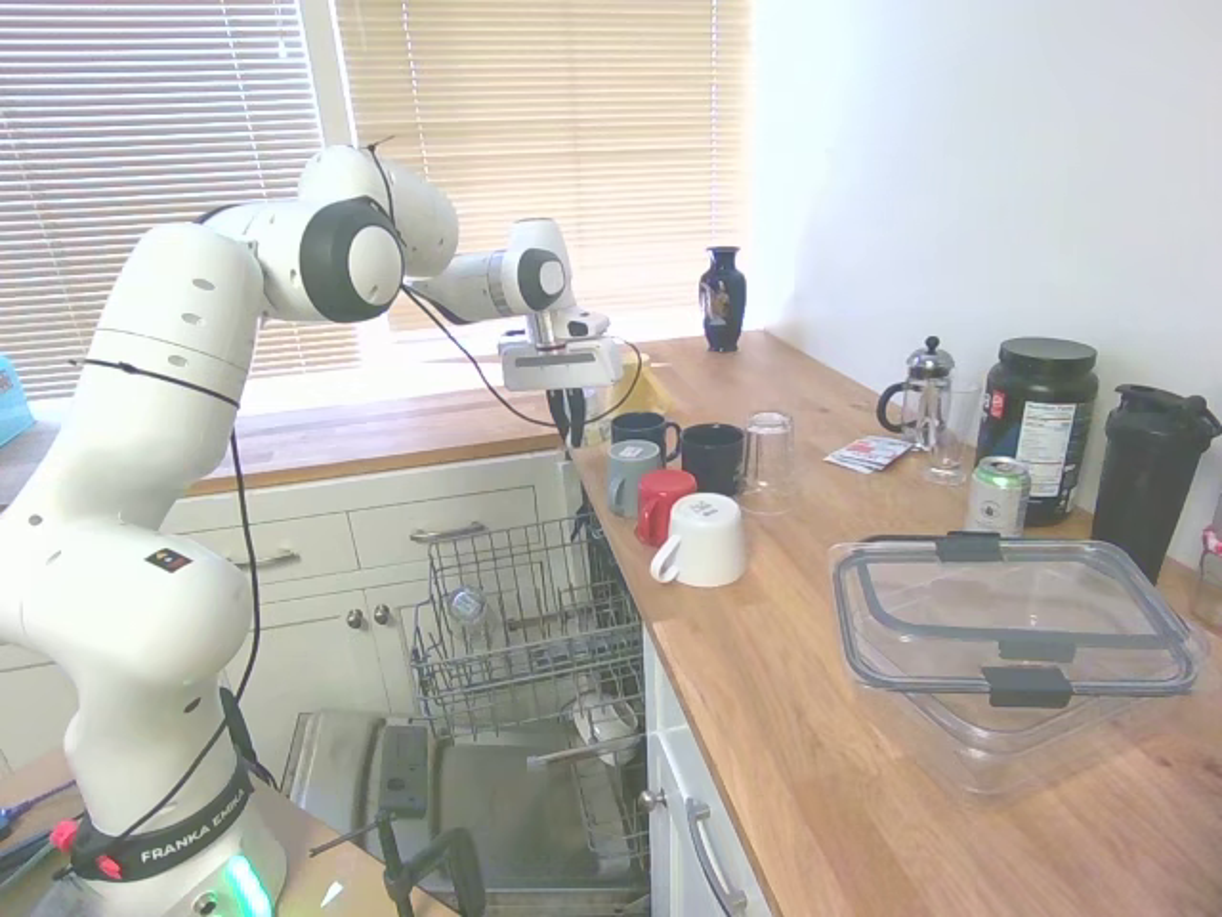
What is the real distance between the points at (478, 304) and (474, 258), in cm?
6.4
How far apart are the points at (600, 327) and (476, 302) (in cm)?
18.7
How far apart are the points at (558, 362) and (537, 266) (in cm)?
18.3
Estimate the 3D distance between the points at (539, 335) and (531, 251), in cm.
14.0
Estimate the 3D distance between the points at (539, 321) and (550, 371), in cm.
8.7
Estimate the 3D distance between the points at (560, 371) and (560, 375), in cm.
0.6
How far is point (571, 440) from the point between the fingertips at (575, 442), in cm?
0.7
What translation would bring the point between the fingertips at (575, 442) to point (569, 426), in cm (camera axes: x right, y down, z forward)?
-0.9, -2.5, -0.6
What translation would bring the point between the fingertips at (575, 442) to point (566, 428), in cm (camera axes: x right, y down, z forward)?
-1.5, -2.1, -1.6
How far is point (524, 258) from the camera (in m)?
1.005
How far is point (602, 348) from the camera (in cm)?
110.7
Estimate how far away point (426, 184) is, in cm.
80.2
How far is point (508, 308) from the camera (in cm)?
102.9
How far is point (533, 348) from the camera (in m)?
1.161
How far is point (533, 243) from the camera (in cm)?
104.5
